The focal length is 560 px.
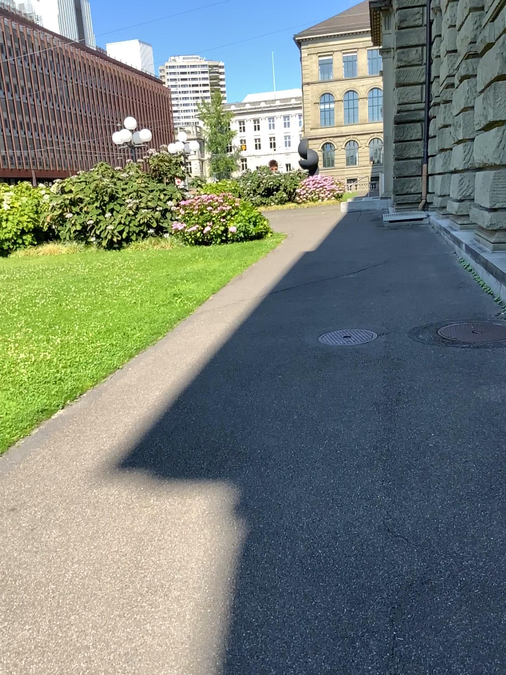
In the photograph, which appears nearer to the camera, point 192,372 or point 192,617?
point 192,617

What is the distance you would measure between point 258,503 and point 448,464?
99 centimetres

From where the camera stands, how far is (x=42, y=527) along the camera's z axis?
8.68 feet

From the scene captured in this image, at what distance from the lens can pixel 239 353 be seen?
16.3 ft

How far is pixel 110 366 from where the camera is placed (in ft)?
15.9

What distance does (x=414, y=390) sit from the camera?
3.85 m

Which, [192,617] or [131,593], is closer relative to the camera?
[192,617]

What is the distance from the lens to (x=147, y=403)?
4.03 meters

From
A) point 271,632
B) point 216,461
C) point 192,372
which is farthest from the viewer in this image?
point 192,372

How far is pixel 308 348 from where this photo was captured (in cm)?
495

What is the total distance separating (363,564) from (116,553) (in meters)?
1.04

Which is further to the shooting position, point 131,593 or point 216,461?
point 216,461

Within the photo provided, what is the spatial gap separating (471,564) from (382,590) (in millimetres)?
374

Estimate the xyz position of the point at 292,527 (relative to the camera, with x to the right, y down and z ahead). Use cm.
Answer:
(18, 87, 248)

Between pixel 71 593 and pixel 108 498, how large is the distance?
68cm

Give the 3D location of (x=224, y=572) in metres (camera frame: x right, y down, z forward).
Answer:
(-0.11, 0.97, 2.25)

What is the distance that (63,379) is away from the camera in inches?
178

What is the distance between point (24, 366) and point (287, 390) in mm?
2269

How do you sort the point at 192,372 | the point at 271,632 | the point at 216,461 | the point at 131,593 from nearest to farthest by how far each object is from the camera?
the point at 271,632 → the point at 131,593 → the point at 216,461 → the point at 192,372

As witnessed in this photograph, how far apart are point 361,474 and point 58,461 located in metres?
1.74

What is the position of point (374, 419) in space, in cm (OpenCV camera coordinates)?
(76, 55, 347)

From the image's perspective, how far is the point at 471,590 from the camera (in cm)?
201

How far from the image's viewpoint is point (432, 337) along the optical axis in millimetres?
4906
